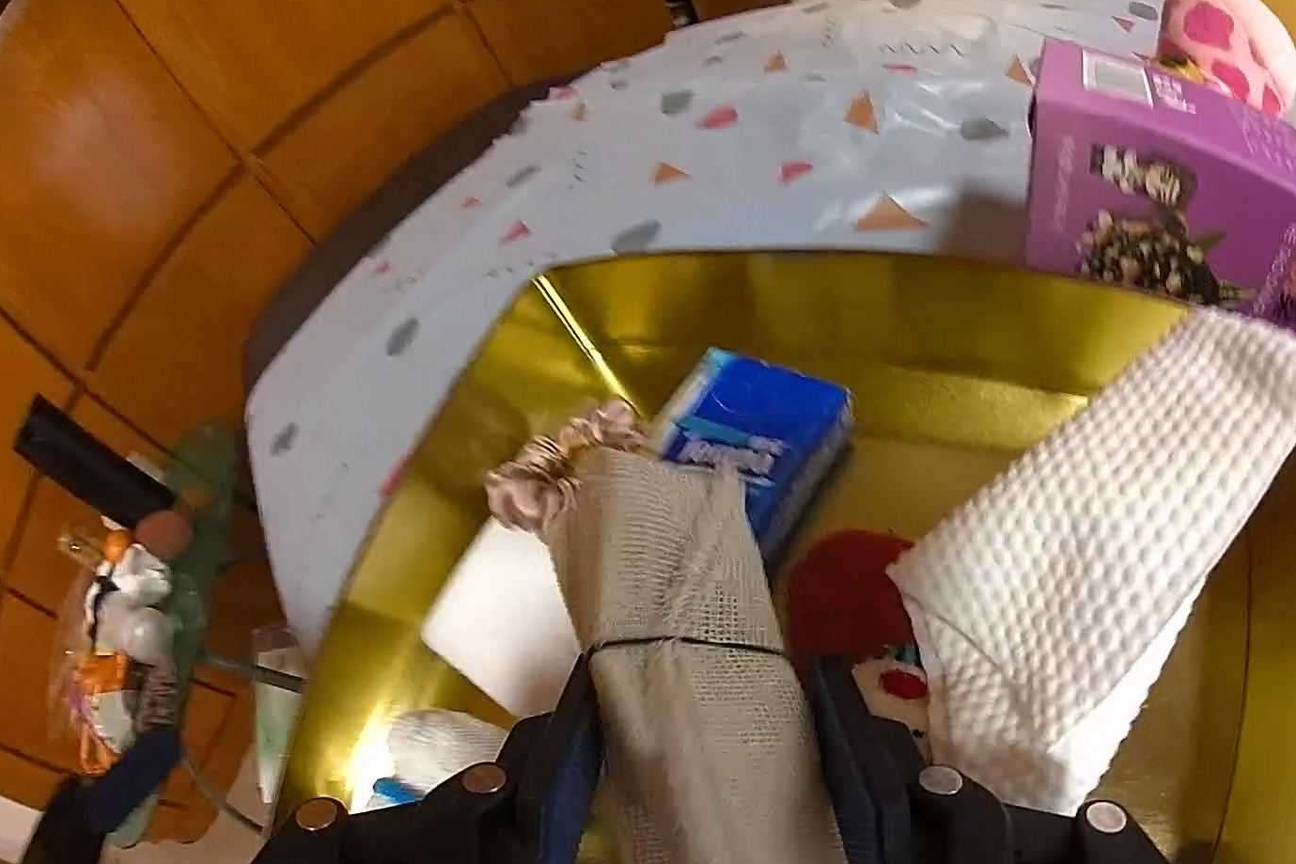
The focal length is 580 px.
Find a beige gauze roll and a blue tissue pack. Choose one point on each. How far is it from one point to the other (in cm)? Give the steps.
Beige gauze roll: at (705, 667), depth ≈ 10.2 cm
Blue tissue pack: at (752, 432), depth ≈ 16.5 cm
Gap across the image ≈ 5.3 cm
Depth gap = 16.5 - 10.2 = 6.3 cm
Straight-line distance = √(gap across the image² + depth gap²) = √(5.3² + 6.3²) = 8.2 cm
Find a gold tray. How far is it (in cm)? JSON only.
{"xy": [818, 301], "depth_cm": 18.1}
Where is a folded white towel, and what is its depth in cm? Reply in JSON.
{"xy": [1090, 564], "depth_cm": 8.8}
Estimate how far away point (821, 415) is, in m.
0.16
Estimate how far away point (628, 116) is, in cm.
37.7
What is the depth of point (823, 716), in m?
0.10
